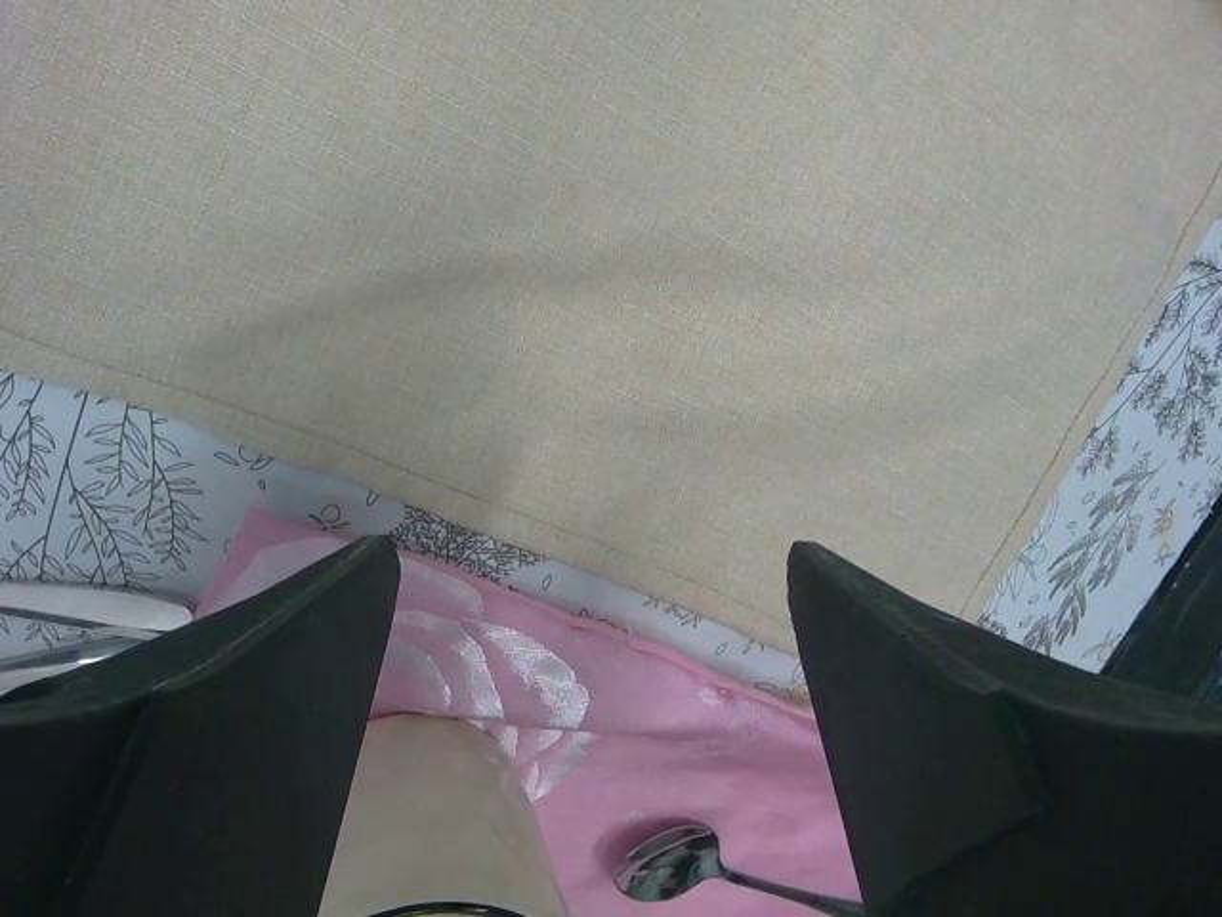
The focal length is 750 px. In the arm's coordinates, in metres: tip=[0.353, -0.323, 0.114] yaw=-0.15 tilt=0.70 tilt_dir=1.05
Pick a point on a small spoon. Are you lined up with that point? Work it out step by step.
Small spoon: pixel (676, 858)
Going straight down, the gripper lands at: (509, 460)
Offset right in the picture ≈ 0.058 m
Offset up in the picture ≈ -0.154 m
Picture right, in the arm's axes = (cos(yaw), sin(yaw)) = (cos(-0.15), sin(-0.15)) = (0.989, -0.149)
Picture up, in the arm's axes = (-sin(yaw), cos(yaw)) = (0.149, 0.989)
Move = offset right × picture right + offset up × picture up = 0.058 × (0.989, -0.149) + (-0.154) × (0.149, 0.989) = (0.034, -0.161) m
Goal = tip + move = (0.353, -0.323) + (0.034, -0.161) = (0.387, -0.484) m
Distance to move = √(0.034² + (-0.161)²) = 0.165 m
Lined up (within 0.02 m)? 0.165 ≥ 0.02, so no
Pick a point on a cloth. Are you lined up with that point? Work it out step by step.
Cloth: pixel (625, 736)
Going straight down, the gripper lands at: (509, 460)
Offset right in the picture ≈ 0.036 m
Offset up in the picture ≈ -0.097 m
Picture right, in the arm's axes = (cos(yaw), sin(yaw)) = (cos(-0.15), sin(-0.15)) = (0.989, -0.149)
Picture up, in the arm's axes = (-sin(yaw), cos(yaw)) = (0.149, 0.989)
Move = offset right × picture right + offset up × picture up = 0.036 × (0.989, -0.149) + (-0.097) × (0.149, 0.989) = (0.021, -0.101) m
Goal = tip + move = (0.353, -0.323) + (0.021, -0.101) = (0.374, -0.424) m
Distance to move = √(0.021² + (-0.101)²) = 0.103 m
Lined up (within 0.02 m)? 0.103 ≥ 0.02, so no
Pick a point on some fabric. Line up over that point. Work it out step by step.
Fabric: pixel (684, 287)
Going straight down, the gripper lands at: (509, 460)
Offset right in the picture ≈ 0.057 m
Offset up in the picture ≈ 0.052 m
Picture right, in the arm's axes = (cos(yaw), sin(yaw)) = (cos(-0.15), sin(-0.15)) = (0.989, -0.149)
Picture up, in the arm's axes = (-sin(yaw), cos(yaw)) = (0.149, 0.989)
Move = offset right × picture right + offset up × picture up = 0.057 × (0.989, -0.149) + 0.052 × (0.149, 0.989) = (0.064, 0.043) m
Goal = tip + move = (0.353, -0.323) + (0.064, 0.043) = (0.417, -0.280) m
Distance to move = √(0.064² + 0.043²) = 0.077 m
Lined up before moving (within 0.02 m)? 0.077 ≥ 0.02, so no
